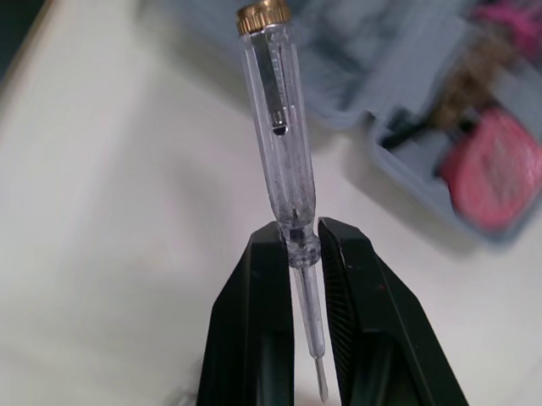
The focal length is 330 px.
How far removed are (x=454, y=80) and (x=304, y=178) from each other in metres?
0.13

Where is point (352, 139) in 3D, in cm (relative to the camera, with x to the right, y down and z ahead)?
(4.1, -3.2, 17.2)

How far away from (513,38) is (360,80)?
84 mm

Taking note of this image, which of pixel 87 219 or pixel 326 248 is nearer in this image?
pixel 326 248

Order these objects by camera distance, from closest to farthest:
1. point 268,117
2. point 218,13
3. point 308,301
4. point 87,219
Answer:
1. point 268,117
2. point 308,301
3. point 218,13
4. point 87,219

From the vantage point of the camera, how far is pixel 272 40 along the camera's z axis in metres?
0.07

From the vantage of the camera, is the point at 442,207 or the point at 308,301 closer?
the point at 308,301

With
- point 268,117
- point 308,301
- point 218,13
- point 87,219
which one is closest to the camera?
point 268,117

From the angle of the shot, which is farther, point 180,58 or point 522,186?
point 522,186

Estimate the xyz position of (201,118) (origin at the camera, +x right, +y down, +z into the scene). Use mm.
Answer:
(-34, -39, 159)

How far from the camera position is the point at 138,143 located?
0.518 ft

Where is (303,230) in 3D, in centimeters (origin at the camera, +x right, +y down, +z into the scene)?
(0.8, 0.8, 9.2)

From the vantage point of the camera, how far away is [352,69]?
153 millimetres

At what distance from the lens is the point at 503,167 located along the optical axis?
0.18 m

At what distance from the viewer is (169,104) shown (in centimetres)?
15.5

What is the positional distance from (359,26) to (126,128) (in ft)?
0.38

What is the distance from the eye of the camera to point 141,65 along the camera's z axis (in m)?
0.15

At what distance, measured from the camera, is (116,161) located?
0.519 feet

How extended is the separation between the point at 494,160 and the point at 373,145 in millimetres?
68

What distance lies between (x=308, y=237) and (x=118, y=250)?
0.387 feet

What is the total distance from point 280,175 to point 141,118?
10.1cm

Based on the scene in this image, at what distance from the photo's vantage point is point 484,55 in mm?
164

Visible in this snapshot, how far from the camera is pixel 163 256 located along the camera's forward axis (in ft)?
0.57
